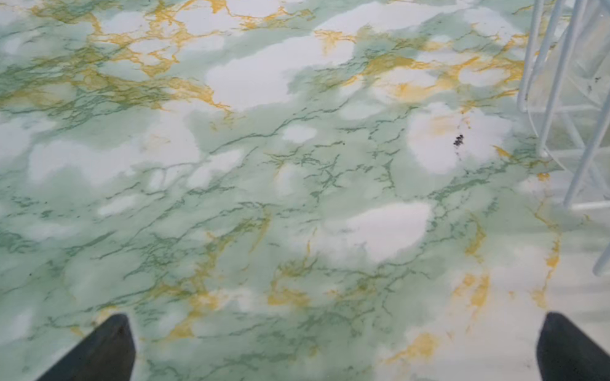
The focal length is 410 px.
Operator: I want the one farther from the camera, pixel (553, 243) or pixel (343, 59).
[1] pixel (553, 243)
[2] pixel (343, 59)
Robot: 2
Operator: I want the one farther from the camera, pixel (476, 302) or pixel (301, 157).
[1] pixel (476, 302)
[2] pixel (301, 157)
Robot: 2
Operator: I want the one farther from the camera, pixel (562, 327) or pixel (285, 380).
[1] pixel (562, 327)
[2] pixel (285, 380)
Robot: 2
